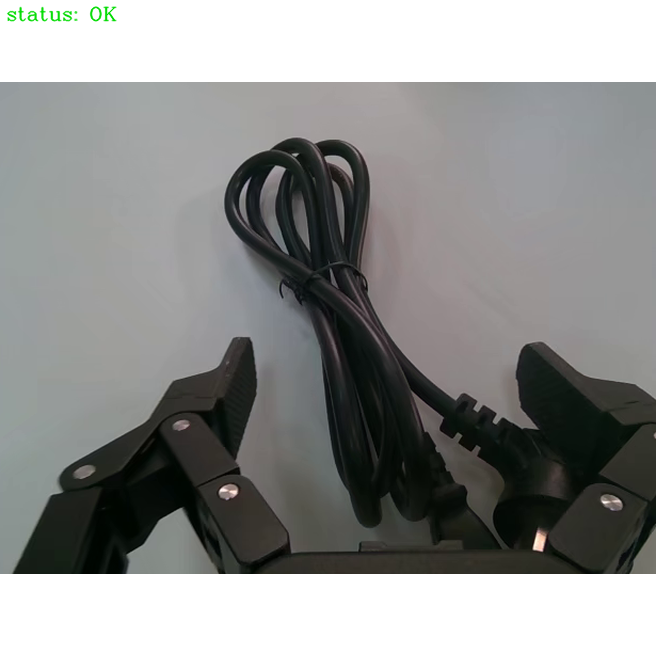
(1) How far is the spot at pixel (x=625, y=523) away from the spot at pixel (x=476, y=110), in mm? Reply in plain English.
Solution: Looks like 193 millimeters.
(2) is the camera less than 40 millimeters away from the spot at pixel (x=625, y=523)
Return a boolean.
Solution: false
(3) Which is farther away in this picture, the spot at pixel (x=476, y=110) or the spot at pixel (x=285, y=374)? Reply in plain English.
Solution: The spot at pixel (x=476, y=110) is deeper.
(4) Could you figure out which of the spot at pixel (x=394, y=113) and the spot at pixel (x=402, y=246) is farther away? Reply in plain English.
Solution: Probably the spot at pixel (x=394, y=113).
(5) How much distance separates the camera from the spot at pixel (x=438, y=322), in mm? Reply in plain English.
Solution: Somewhere near 171 millimeters.
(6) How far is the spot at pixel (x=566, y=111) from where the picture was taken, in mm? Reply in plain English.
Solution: Estimated at 201 millimeters.
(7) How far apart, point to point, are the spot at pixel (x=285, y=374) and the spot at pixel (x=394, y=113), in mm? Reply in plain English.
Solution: They're about 139 millimeters apart.
